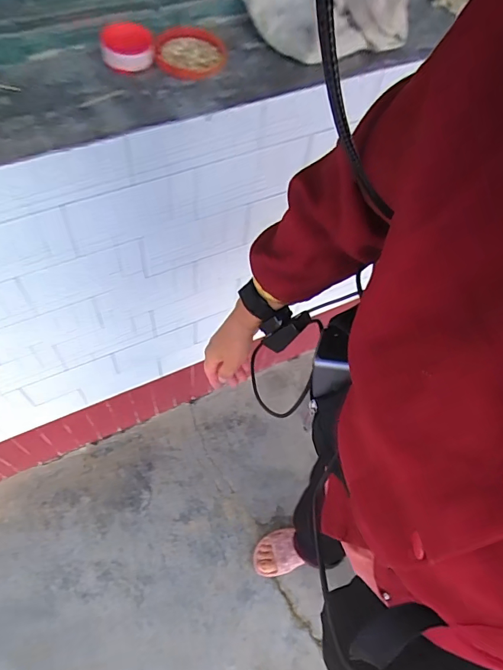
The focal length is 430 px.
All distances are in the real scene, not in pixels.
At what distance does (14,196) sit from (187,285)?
0.380 m

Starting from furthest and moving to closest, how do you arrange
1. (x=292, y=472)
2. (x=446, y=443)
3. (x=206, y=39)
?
1. (x=292, y=472)
2. (x=206, y=39)
3. (x=446, y=443)

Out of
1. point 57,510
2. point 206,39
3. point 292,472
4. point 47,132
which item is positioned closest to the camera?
point 47,132

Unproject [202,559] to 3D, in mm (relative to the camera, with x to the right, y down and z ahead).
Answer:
(-137, 622, 1132)

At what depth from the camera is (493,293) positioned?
0.663ft

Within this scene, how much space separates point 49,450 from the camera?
1147 mm

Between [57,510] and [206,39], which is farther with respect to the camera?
[57,510]

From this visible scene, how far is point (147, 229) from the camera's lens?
69.8 centimetres

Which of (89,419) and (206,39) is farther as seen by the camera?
(89,419)

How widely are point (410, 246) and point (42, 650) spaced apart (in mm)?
1259

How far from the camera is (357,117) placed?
719 millimetres

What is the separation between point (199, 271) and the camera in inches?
33.49

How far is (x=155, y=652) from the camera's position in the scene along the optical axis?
3.279 ft

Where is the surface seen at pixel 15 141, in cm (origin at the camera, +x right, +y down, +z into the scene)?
(-28.4, -22.7, 51.9)

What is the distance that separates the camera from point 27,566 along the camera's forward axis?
1.057 meters

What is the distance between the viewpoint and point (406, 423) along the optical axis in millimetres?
231

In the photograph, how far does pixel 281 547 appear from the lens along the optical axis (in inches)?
44.30

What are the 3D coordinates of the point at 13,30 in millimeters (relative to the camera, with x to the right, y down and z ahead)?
(-306, -383, 567)

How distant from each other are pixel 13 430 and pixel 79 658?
59.2 cm

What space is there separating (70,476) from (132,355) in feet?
1.598

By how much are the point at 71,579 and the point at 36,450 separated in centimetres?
35.1

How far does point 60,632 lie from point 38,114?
113.3cm

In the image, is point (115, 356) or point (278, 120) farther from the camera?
point (115, 356)
